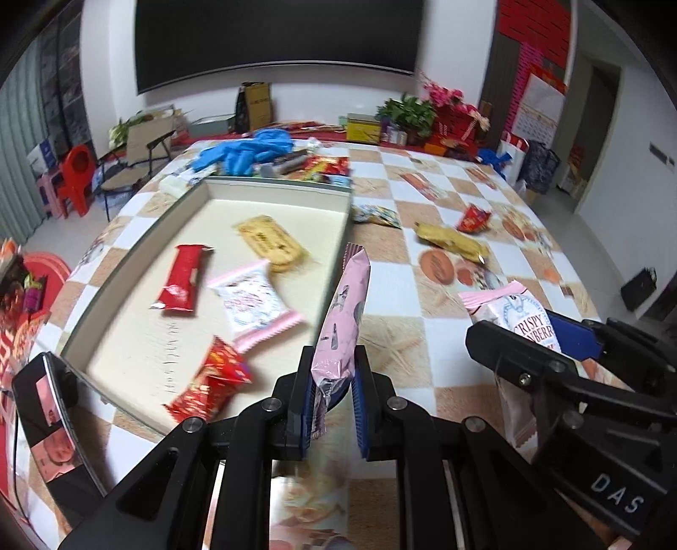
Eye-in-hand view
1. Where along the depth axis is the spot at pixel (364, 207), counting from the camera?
Around 30.3 cm
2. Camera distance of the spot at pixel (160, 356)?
Around 16.8 cm
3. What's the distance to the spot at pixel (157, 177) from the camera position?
Around 36.0 cm
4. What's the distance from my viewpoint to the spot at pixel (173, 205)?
Around 25.3 cm
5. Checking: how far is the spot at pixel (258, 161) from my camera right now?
Around 37.5 cm
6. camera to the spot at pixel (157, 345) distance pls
Around 17.3 cm
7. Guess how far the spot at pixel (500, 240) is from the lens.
Around 30.4 cm
